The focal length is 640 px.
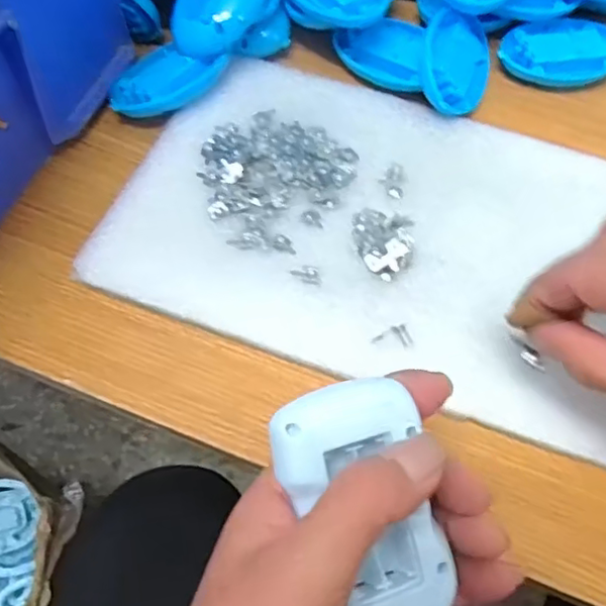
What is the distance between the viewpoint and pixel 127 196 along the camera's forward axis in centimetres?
36.0

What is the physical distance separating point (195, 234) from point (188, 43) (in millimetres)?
129

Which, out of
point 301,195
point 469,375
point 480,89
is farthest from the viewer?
point 480,89

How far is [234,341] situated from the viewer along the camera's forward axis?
323 mm

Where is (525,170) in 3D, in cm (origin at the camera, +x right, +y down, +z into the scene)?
(13.2, -7.9, 37.9)

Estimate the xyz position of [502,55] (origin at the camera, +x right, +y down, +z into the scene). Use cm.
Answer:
(13.2, -16.4, 42.2)

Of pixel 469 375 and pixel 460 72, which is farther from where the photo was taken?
pixel 460 72

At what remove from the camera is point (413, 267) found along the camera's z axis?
13.37 inches

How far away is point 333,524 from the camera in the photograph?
18.4cm

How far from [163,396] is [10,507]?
0.666m

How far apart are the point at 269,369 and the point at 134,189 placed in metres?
0.132

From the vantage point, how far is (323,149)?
0.377 m

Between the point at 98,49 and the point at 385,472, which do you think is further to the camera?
the point at 98,49

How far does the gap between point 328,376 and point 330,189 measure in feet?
0.367

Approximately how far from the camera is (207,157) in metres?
0.369

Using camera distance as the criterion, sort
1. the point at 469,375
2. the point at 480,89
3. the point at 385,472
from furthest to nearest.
the point at 480,89 → the point at 469,375 → the point at 385,472

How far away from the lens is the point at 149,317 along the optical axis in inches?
12.92

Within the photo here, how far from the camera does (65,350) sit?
0.320 meters

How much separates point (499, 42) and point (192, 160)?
0.226 metres

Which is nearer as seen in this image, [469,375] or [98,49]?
[469,375]

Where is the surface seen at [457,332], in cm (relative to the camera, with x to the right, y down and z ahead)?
(7.8, 1.5, 32.2)

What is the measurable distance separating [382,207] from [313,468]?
189 millimetres

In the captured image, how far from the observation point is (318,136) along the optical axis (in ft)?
1.256
